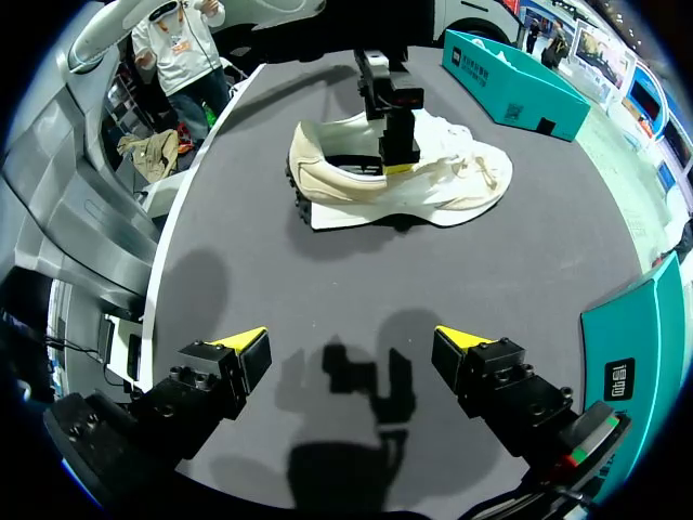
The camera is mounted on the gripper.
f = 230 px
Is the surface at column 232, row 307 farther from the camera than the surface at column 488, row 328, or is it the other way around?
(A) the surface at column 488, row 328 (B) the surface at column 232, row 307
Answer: (B) the surface at column 232, row 307
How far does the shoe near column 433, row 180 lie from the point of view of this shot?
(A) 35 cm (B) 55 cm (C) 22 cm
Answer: (C) 22 cm
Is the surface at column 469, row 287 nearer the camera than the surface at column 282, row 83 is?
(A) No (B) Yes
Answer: (B) Yes
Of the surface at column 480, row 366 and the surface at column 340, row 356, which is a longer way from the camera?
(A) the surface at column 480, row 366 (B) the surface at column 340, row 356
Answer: (B) the surface at column 340, row 356
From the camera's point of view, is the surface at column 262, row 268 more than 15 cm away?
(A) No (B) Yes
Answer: (B) Yes
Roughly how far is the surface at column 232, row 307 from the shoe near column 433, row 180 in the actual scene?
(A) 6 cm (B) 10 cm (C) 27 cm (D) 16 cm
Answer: (C) 27 cm
